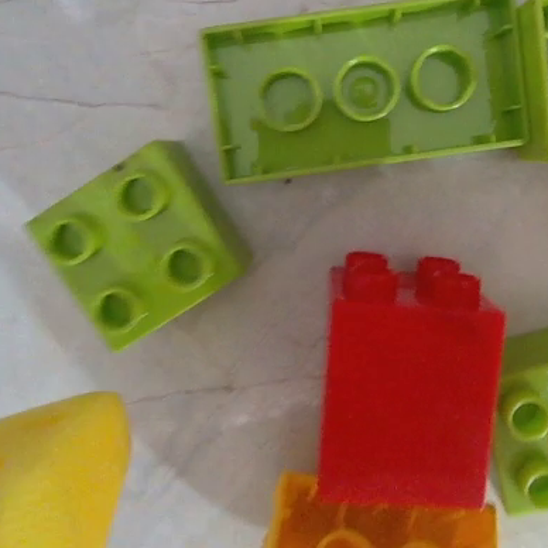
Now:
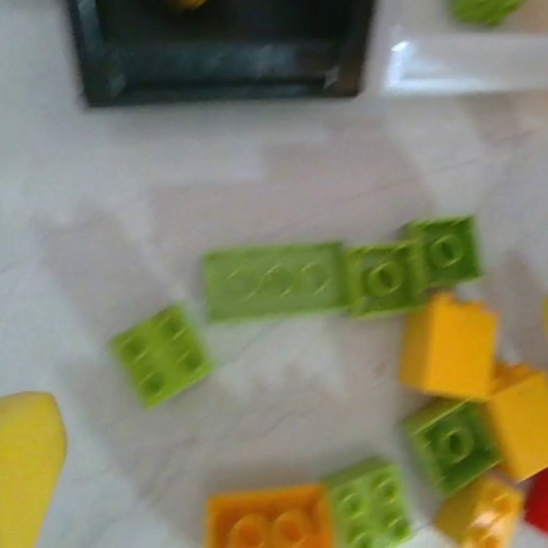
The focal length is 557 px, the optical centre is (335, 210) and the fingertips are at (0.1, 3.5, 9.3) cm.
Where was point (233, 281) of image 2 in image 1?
[276, 91]
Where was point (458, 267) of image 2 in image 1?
out of view
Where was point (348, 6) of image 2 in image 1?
out of view
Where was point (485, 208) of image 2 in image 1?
out of view
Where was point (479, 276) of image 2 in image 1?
out of view
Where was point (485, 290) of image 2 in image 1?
out of view
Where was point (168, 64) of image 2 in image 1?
out of view
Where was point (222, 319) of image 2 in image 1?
[258, 171]
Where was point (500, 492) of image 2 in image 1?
out of view
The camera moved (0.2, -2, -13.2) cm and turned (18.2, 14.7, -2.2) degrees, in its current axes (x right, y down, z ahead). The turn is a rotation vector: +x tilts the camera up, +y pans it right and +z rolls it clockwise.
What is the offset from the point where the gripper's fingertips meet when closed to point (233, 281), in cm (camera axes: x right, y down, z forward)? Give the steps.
Same point in image 1: (276, 91)
Lens distortion: small
Without the rotation = (276, 91) rotated by (-18.2, -14.7, 2.2) degrees = (127, 264)
Parallax in x = 127 − 233 = -106 px
Pixels from centre = 127 − 335 = -208 px
Depth = (focal length × move right − pixels from centre × move ahead) / parallax = (557 × 0.2 − (-208) × (-13.2)) / (-106) = (111.4 − 2745.6) / (-106) = -2634.2 / (-106) = 24.9 cm
Right of the camera = (x − centre x) × depth / focal length = (233 − 335) × 24.9 / 557 = -4.6 cm
Down from the camera = (y − centre y) × depth / focal length = (281 − 210) × 24.9 / 557 = 3.2 cm
Offset = (right, down, depth) − fingertips = (-4.6, 3.2, 24.9) − (0.1, 3.5, 9.3) = (-4.7, -0.3, 15.6) cm
Would closing now pinch that exact spot? no
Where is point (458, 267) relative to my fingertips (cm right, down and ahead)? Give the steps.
Same point in image 1: out of view, so can't triangulate
Depth ≈ 26.3 cm
Right of the camera = (x − centre x) × depth / focal length = (458 − 335) × 26.3 / 557 = 5.8 cm
Down from the camera = (y − centre y) × depth / focal length = (267 − 210) × 26.3 / 557 = 2.7 cm
Offset = (right, down, depth) − fingertips = (5.8, 2.7, 26.3) − (0.1, 3.5, 9.3) = (5.7, -0.8, 17.0) cm
Would closing now pinch that exact spot? no
